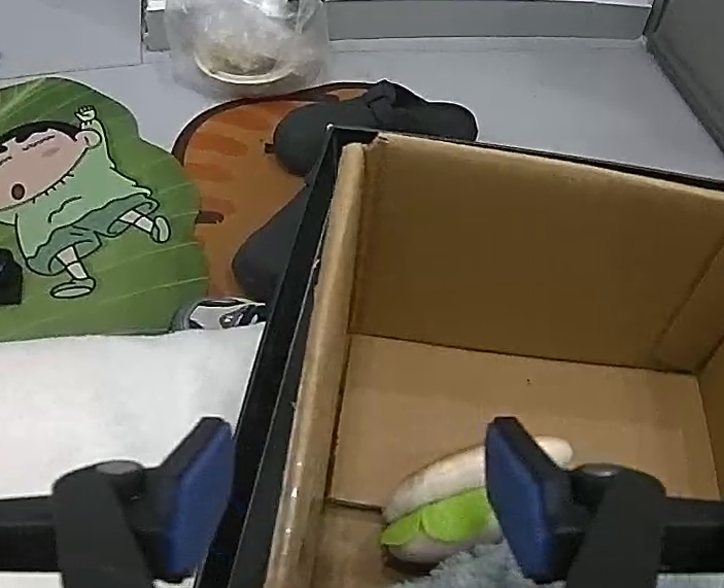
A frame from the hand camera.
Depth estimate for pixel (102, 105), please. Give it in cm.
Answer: 103.3
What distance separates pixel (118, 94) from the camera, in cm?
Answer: 106.0
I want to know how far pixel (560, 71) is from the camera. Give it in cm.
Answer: 122.3
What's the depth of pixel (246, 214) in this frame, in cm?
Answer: 93.2
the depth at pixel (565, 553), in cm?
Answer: 9.7
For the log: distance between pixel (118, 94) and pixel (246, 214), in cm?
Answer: 31.8
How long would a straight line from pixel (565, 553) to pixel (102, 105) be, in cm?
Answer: 106.2
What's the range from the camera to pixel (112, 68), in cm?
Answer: 109.8
